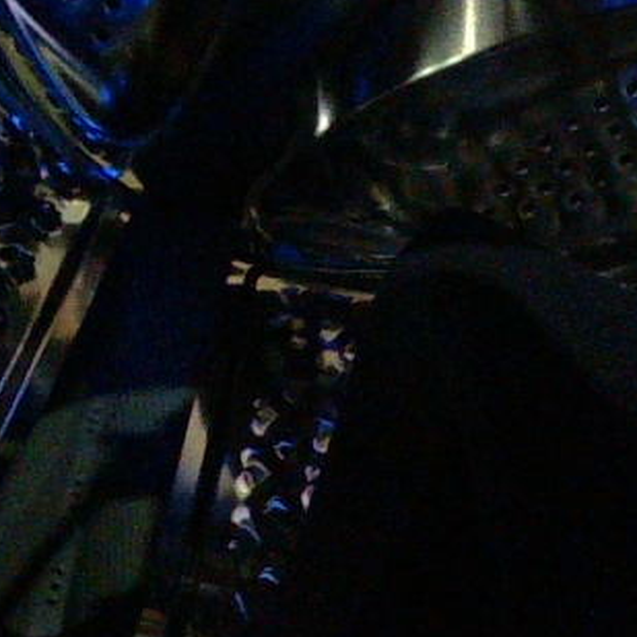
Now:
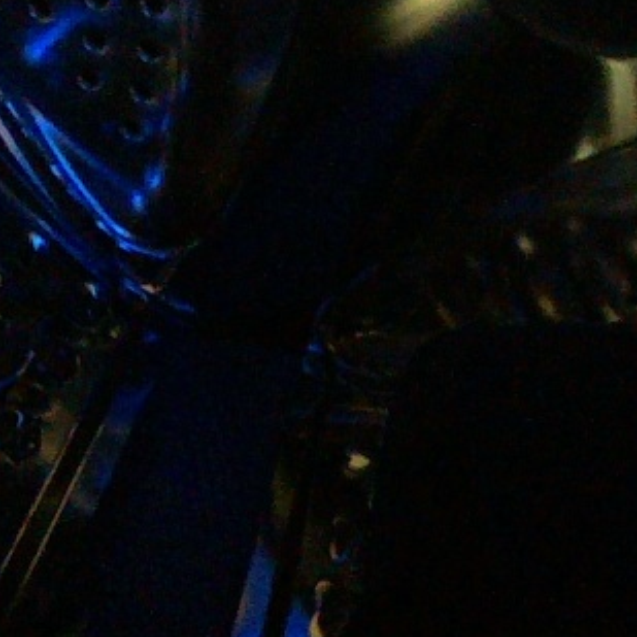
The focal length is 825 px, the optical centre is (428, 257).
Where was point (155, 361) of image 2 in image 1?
[117, 228]
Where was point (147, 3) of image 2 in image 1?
out of view
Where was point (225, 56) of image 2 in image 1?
out of view
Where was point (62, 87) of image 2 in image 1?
out of view
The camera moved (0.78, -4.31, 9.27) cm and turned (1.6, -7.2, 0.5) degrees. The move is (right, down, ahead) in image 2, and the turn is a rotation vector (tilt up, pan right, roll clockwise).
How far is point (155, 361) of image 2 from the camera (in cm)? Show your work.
Same point in image 1: (117, 228)
Lens distortion: small
Without the rotation = (117, 228) rotated by (-1.6, 7.2, -0.5) degrees = (231, 254)
Parallax in y = 254 − 361 = -107 px
Pixels from centre = 254 − 257 = -3 px
Depth = (focal length × move down − pixels from centre × move ahead) ÷ parallax = (825 × (-4.31) − (-3) × 9.27) ÷ (-107) = (-3555.75 − (-27.81)) ÷ (-107) = -3527.94 ÷ (-107) = 33.0 cm
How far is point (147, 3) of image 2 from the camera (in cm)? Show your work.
Same point in image 1: out of view, so can't triangulate
Depth by eye ≈ 27.6 cm
